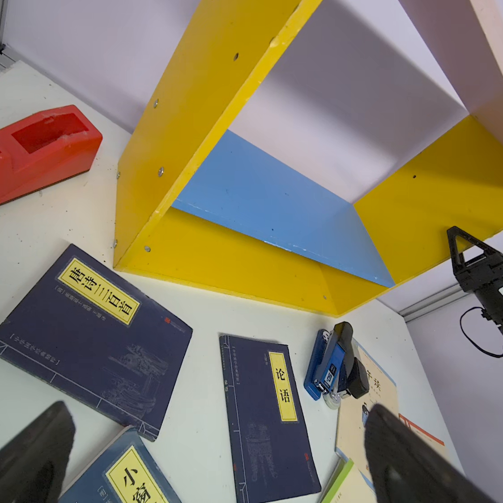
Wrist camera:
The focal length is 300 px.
If you push the red tape dispenser toward the centre of the photo, on which side of it are you, left or right?
Answer: left
Is the right half of the image free of the navy book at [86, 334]?
Answer: yes
Which side of the image, right or left, is nearer to the red tape dispenser?
Answer: left
If a level laser beam moves downward across the image from its top, which of the red tape dispenser or the navy book does it cross first?
Answer: the red tape dispenser
